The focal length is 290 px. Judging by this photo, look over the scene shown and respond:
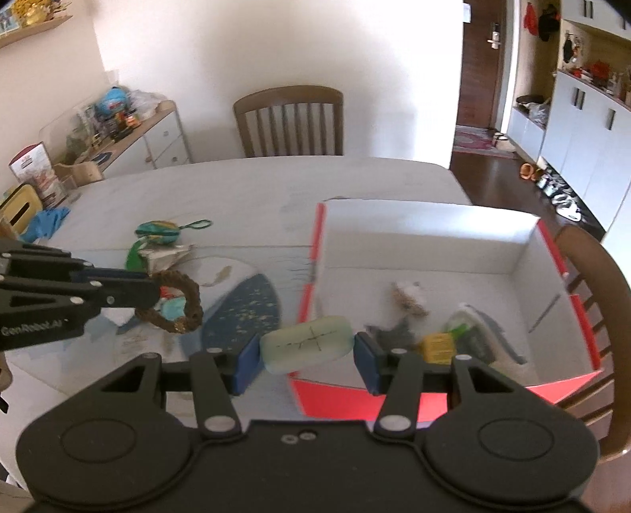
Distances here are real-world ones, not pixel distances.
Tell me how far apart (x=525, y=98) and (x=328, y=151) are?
7.624ft

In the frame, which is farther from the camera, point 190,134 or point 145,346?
point 190,134

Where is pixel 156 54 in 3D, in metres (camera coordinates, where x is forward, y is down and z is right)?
(0.963, -0.925, -0.706)

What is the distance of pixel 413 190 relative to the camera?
0.53 metres

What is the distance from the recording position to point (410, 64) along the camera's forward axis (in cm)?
99.9

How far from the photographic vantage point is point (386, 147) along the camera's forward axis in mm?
1296

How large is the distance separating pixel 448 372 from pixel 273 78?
1302 millimetres

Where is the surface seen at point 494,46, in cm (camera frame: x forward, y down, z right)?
(190.0, -201.6, 170.2)

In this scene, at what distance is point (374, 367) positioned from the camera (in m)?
0.10

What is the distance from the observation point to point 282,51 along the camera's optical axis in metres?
1.00

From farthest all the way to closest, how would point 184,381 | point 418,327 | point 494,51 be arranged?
point 494,51 > point 418,327 > point 184,381

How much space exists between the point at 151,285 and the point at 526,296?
1.335ft

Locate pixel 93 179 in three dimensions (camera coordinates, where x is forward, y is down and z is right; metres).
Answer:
(0.741, -0.260, -0.716)

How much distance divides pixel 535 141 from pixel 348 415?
275.4 cm

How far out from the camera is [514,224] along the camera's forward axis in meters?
0.31

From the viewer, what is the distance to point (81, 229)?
0.56 metres

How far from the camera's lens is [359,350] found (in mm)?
121

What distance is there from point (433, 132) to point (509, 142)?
172.4 cm

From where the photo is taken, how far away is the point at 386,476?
0.133 ft

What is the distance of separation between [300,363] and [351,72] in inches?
48.84

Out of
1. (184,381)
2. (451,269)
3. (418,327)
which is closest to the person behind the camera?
(184,381)

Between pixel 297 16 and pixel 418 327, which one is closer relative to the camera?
pixel 418 327

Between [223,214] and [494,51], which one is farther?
[494,51]
